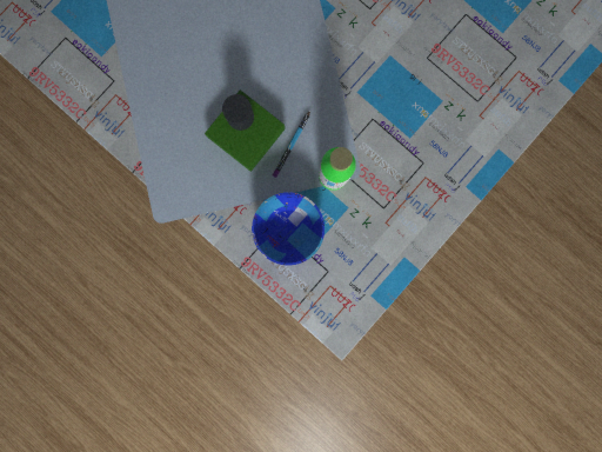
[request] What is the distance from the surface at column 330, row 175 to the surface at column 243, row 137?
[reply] About 16.9 centimeters.
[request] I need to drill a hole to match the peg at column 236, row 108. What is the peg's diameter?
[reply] About 4.4 centimeters.
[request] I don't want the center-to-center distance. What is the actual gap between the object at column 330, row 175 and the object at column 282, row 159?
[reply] About 5.6 centimeters.
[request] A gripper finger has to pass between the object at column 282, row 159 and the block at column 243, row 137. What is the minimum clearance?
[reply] About 1.8 centimeters.
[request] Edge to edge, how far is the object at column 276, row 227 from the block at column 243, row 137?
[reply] About 6.1 centimeters.
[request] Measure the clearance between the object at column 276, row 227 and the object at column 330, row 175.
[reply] About 3.6 centimeters.
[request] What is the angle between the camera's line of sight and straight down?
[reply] About 3 degrees.
